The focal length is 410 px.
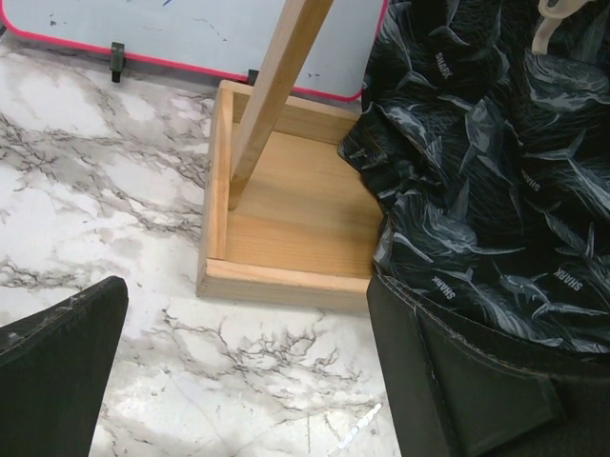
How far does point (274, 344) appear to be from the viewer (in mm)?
385

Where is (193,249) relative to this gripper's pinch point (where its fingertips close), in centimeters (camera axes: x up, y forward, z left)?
(-0.1, 25.0, 9.1)

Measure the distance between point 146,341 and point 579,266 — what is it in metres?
0.373

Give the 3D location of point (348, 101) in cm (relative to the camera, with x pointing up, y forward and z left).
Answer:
(16.2, 53.2, -5.4)

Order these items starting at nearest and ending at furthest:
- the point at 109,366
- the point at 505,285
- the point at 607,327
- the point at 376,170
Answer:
the point at 109,366
the point at 607,327
the point at 505,285
the point at 376,170

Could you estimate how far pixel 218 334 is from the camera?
36.9 centimetres

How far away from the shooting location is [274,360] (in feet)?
1.240

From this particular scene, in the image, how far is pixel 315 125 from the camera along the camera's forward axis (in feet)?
1.660

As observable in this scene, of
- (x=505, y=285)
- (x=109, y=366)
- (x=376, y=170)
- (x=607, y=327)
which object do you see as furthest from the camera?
(x=376, y=170)

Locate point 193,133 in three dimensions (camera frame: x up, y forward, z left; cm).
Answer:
(10.9, 46.6, 13.0)

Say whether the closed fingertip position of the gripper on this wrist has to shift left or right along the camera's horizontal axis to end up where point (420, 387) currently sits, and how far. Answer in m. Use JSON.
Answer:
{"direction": "right", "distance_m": 0.048}

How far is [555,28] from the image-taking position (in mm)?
332

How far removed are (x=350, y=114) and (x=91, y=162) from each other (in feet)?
0.976

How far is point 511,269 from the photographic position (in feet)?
1.371

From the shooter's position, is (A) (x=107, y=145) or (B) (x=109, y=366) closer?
(B) (x=109, y=366)

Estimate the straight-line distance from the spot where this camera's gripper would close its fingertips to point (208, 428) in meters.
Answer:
0.239

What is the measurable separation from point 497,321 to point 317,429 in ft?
0.640

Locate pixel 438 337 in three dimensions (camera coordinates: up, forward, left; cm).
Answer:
(-2.4, 9.3, -2.9)

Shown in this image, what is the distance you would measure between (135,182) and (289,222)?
0.167m

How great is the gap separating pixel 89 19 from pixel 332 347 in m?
0.428

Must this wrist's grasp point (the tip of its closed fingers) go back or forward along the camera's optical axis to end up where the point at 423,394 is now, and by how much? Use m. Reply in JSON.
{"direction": "back", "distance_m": 0.046}

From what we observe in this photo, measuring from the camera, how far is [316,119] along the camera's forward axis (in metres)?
0.498

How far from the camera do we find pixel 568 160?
13.95 inches

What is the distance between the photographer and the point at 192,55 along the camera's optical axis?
1.520ft

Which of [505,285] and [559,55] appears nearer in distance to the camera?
[559,55]

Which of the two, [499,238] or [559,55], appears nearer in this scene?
[559,55]

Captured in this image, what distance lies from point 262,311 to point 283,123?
23.3 centimetres
